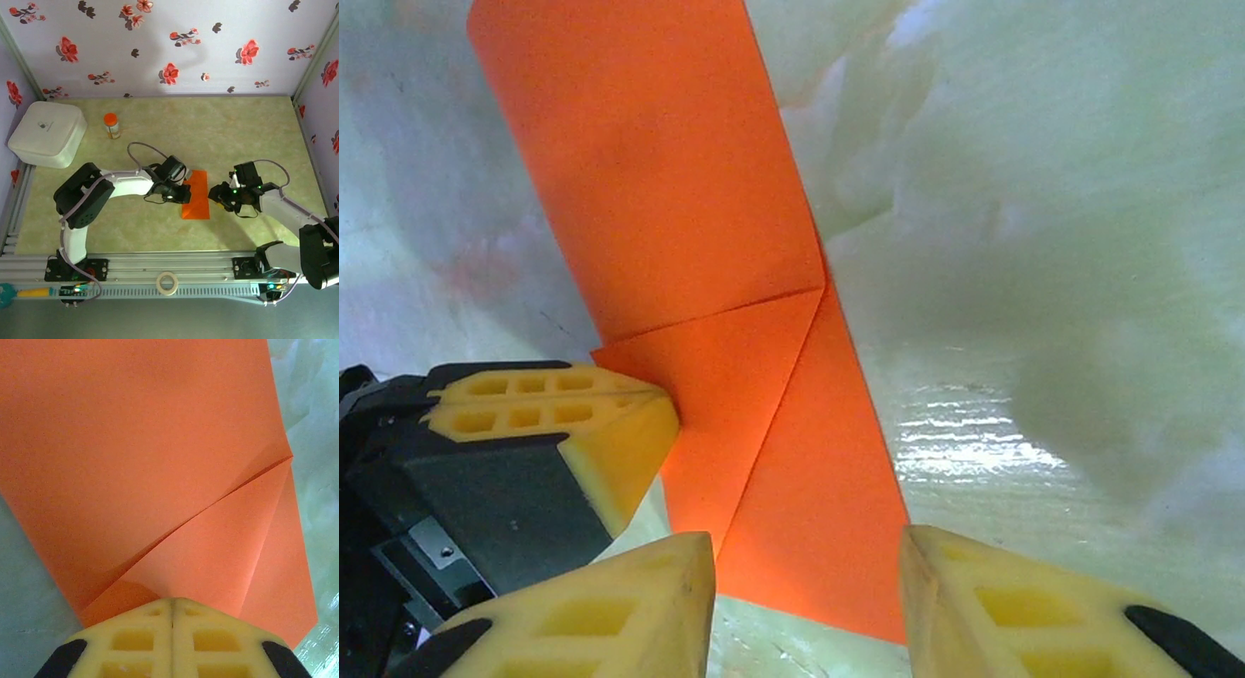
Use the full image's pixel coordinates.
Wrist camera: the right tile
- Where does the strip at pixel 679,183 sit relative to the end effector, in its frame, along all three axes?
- 0.031 m to the left, 0.050 m up and 0.073 m forward
